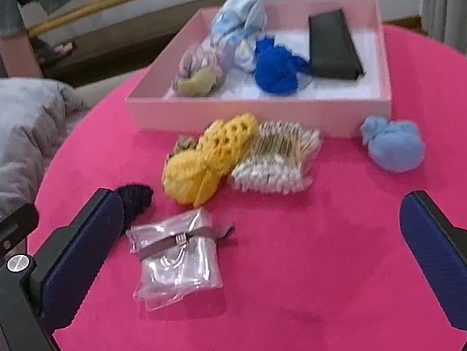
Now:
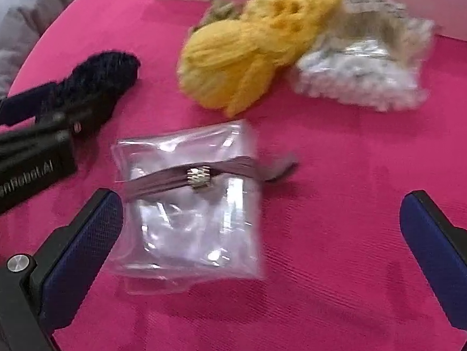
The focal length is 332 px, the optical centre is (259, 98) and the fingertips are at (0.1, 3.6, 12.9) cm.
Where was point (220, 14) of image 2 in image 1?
[184, 146]
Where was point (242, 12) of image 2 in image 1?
[197, 144]
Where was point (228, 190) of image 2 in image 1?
[198, 245]
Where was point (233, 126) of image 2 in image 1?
[197, 211]
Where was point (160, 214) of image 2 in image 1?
[160, 263]
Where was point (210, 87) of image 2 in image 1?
[183, 191]
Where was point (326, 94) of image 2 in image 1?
[251, 188]
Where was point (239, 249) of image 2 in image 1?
[205, 274]
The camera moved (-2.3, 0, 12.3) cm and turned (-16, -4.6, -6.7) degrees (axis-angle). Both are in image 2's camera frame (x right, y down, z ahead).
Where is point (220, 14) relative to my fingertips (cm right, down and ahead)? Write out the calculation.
Match in image 1: (184, 146)
Lens distortion: too large to triangulate
Depth ≈ 18.1 cm
Right of the camera = (x − centre x) × depth ÷ focal length = (220 − 259) × 18.1 ÷ 332 = -2.1 cm
Down from the camera = (y − centre y) × depth ÷ focal length = (14 − 98) × 18.1 ÷ 332 = -4.6 cm
From the fingertips = (right, down, depth) − fingertips = (-2.1, -4.6, 18.1) − (0.1, 3.6, 12.9) = (-2.2, -8.2, 5.2) cm
Is that point where the fingertips would close? no
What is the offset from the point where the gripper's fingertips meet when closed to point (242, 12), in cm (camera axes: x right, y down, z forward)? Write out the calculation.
Match in image 1: (197, 144)
Lens distortion: too large to triangulate
Depth ≈ 17.8 cm
Right of the camera = (x − centre x) × depth ÷ focal length = (242 − 259) × 17.8 ÷ 332 = -0.9 cm
Down from the camera = (y − centre y) × depth ÷ focal length = (12 − 98) × 17.8 ÷ 332 = -4.6 cm
From the fingertips = (right, down, depth) − fingertips = (-0.9, -4.6, 17.8) − (0.1, 3.6, 12.9) = (-1.0, -8.2, 4.9) cm
Is that point where the fingertips would close? no
